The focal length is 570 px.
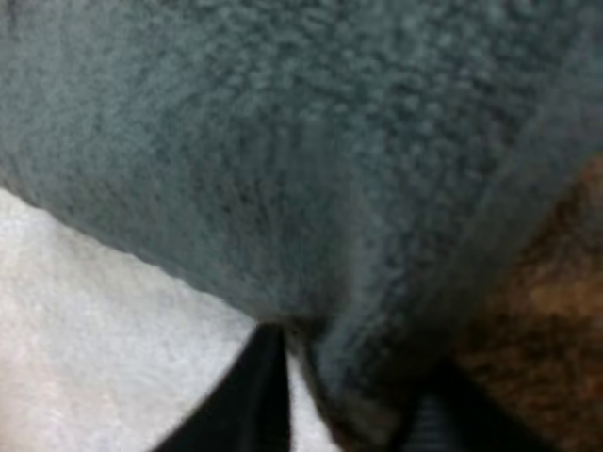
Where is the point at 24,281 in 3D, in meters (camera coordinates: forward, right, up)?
(0.214, -0.105, -0.017)

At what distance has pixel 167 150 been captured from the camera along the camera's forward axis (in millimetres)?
130

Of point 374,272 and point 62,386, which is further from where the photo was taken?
point 62,386

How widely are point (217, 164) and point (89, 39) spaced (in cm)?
5.1

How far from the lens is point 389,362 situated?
10.4cm

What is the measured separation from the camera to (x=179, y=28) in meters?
0.123

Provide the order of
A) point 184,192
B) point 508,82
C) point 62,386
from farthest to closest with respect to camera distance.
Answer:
point 62,386
point 184,192
point 508,82

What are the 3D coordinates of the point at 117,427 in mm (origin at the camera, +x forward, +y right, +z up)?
(196, -65, -65)

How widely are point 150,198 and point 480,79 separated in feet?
0.273

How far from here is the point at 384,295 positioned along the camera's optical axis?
0.105 meters

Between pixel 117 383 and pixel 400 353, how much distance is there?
0.123 m

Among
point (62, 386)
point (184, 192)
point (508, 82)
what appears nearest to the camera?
point (508, 82)

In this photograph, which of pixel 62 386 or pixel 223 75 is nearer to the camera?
pixel 223 75

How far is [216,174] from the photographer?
0.123 metres

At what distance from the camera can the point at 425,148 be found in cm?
9.7

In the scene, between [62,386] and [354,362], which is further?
[62,386]

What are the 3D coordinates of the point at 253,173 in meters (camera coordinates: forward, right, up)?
(0.117, -0.011, 0.012)

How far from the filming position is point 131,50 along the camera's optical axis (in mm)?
133

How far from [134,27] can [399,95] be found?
0.223 ft

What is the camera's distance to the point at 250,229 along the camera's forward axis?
124 millimetres

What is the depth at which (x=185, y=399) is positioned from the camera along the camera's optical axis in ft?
0.563

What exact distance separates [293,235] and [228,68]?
0.037 meters
